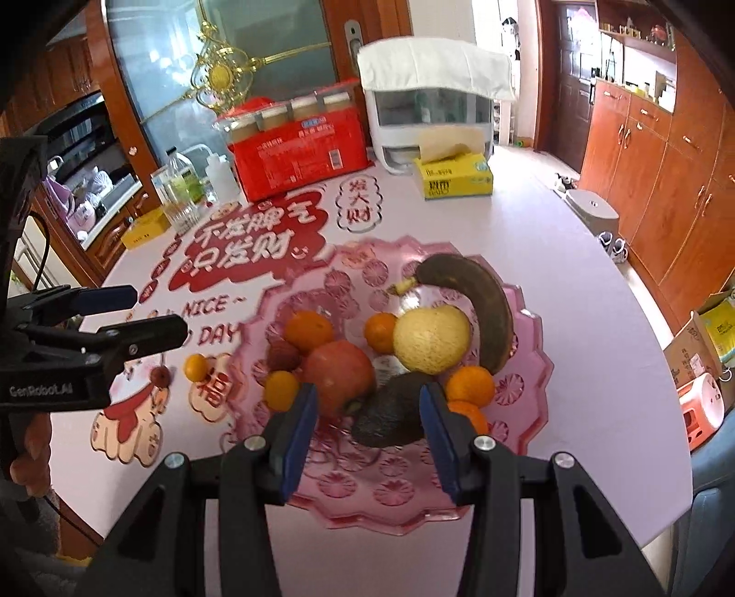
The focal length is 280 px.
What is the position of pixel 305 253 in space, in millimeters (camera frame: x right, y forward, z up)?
(-97, 419, 98)

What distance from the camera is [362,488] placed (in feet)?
0.58

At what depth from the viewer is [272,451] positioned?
75 mm

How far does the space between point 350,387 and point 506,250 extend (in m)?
0.30

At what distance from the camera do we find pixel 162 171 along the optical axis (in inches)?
23.47

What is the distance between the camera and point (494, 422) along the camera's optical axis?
0.20 metres

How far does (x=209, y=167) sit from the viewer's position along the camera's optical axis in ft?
1.78

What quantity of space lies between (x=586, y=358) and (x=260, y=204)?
0.65 metres

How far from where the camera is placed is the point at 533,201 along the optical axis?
0.43 m

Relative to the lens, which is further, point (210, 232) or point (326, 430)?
point (210, 232)

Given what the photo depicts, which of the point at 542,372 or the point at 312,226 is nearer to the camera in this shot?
the point at 542,372

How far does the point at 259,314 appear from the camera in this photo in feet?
0.87

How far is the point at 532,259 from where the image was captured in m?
0.35

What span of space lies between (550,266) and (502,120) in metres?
3.03

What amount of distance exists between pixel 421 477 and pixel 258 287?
0.33 metres

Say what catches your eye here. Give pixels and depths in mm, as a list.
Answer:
- red apple (340, 372): 218 mm
- dark banana (487, 303): 224 mm
- small red fruit (161, 377): 293 mm
- pink scalloped fruit plate (528, 413): 173 mm
- yellow pear (430, 340): 213 mm
- dark red fruit (283, 356): 238 mm

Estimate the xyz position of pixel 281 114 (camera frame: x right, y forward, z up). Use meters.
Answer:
(-0.179, 0.448, 0.417)

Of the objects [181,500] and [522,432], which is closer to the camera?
[181,500]
